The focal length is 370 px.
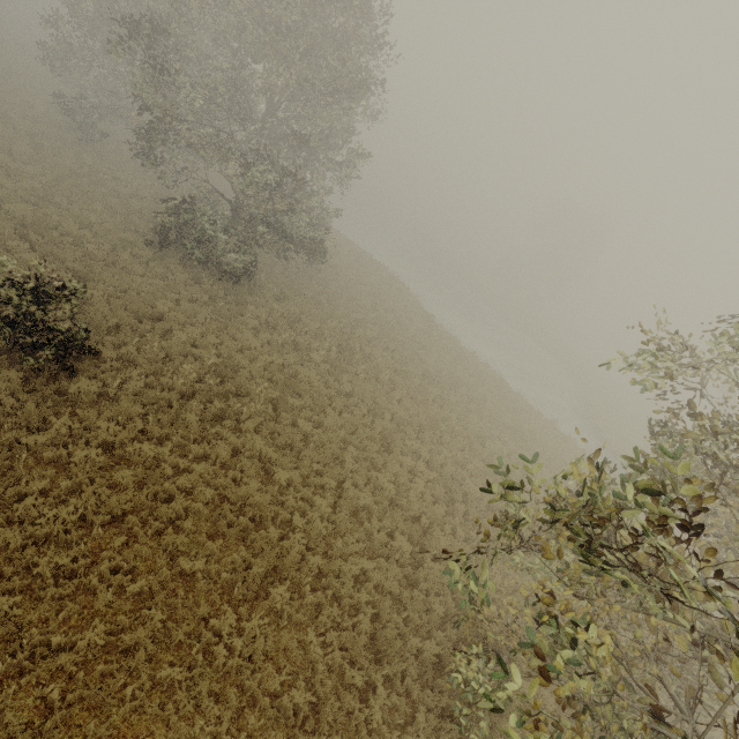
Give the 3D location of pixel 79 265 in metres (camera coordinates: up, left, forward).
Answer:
(4.01, 11.16, 14.20)

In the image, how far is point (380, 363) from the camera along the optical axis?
65.8ft

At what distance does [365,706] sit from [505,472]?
7.50m

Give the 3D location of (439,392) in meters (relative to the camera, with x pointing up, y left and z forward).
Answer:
(-1.24, -3.86, 20.39)

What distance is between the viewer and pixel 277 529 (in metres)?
9.96

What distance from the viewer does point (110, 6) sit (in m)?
18.3

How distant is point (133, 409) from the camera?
10.1 metres

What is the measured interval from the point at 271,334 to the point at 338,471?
8.31 metres

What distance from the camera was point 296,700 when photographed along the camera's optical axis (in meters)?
6.84

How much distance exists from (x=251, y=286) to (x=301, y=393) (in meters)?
8.09

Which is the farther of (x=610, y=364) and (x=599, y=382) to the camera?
(x=599, y=382)

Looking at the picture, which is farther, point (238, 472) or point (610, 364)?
point (238, 472)

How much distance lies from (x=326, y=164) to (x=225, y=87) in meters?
5.83

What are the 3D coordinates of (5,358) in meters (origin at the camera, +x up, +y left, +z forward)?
(0.29, 9.73, 9.87)

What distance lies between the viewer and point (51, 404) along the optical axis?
912cm

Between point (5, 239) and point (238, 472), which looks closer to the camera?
point (238, 472)

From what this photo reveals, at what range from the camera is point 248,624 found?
7445 mm

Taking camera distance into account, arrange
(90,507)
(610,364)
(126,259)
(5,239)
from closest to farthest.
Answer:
(610,364)
(90,507)
(5,239)
(126,259)

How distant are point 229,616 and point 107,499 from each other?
3.57 meters

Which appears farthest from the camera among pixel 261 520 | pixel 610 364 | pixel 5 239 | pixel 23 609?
pixel 5 239
